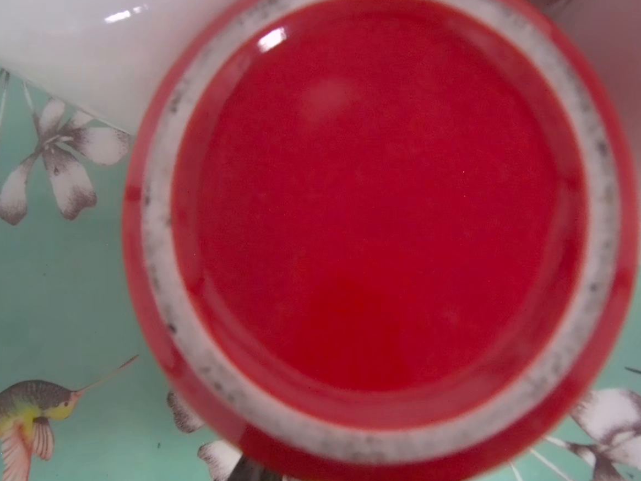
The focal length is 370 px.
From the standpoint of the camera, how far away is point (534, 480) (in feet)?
0.41

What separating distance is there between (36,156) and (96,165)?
26 millimetres

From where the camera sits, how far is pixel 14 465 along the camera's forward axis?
0.470 ft

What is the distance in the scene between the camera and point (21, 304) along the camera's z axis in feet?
0.49

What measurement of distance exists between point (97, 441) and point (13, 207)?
9.4 cm

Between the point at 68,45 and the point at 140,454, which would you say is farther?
the point at 140,454

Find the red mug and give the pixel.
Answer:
(376, 198)

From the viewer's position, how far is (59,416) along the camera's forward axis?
5.66 inches

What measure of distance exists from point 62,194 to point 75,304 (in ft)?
0.14

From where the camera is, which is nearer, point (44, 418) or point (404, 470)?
point (404, 470)

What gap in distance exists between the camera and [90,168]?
155mm

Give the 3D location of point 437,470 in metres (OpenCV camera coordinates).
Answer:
(0.016, 0.028, 0.048)

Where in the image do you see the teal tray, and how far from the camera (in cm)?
(29, 297), 15.1 cm

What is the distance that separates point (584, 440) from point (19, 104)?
9.94 inches

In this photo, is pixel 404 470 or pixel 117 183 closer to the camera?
pixel 404 470

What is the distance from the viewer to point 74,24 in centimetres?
7.0

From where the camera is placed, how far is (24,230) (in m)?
0.15

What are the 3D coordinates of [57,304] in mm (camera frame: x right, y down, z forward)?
(-103, 24, 149)

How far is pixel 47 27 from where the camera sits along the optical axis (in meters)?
0.07
